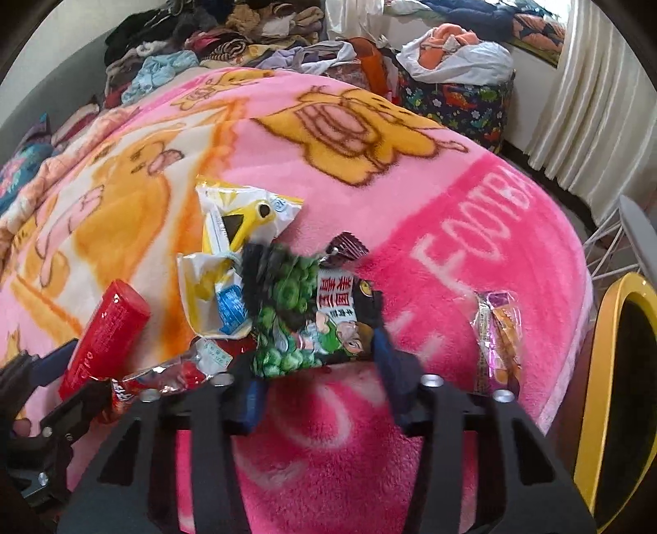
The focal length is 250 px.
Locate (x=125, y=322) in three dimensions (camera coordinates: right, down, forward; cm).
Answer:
(-10.5, 2.8, 9.8)

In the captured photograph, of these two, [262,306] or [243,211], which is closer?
[262,306]

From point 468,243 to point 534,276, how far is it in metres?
0.06

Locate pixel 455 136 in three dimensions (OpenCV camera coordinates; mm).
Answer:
(139, -144, 221)

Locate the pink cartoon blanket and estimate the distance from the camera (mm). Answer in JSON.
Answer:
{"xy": [410, 197], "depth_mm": 176}

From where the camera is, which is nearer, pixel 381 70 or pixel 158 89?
pixel 158 89

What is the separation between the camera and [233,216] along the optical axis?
13.6 centimetres

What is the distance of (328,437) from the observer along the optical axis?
94 millimetres

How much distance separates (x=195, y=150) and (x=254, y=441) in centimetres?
26.5

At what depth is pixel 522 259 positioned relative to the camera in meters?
0.14

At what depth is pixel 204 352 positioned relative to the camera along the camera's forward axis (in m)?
0.10

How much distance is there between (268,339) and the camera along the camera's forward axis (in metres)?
0.10

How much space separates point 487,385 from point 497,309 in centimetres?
4.2

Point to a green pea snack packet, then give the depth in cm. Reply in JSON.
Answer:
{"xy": [306, 316], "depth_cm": 10.6}

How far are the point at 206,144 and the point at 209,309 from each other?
0.660ft

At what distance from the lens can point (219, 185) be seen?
5.99 inches

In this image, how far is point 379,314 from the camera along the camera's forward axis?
0.11 meters

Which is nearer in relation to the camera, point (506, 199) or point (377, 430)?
point (377, 430)

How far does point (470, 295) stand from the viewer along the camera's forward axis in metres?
0.13
